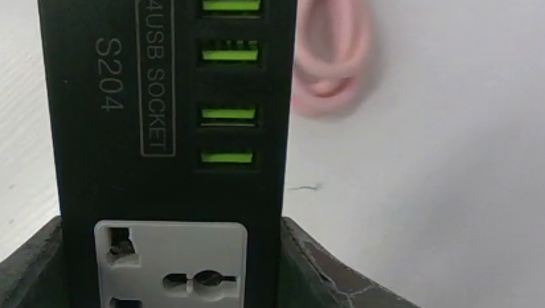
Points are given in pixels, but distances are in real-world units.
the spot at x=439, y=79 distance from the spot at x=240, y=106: 20 centimeters
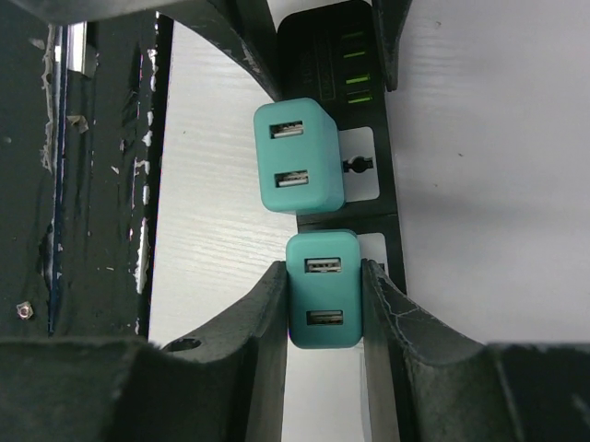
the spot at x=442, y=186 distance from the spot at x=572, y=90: 8 centimeters
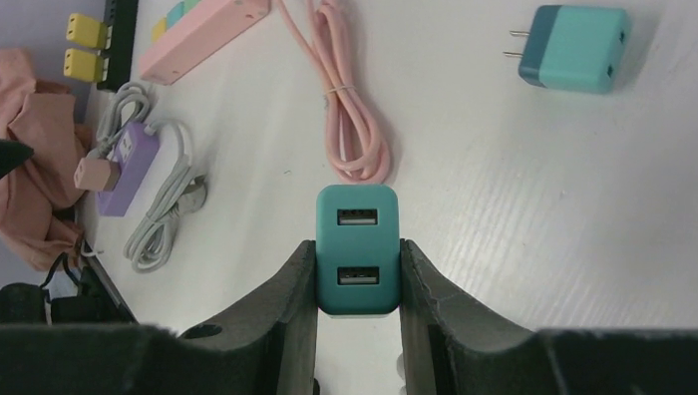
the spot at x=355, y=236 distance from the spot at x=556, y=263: 17 centimeters
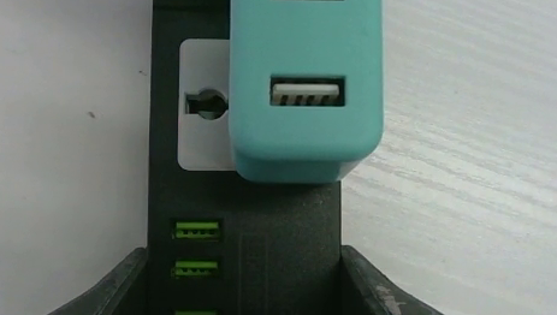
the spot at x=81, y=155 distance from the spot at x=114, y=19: 4 centimeters
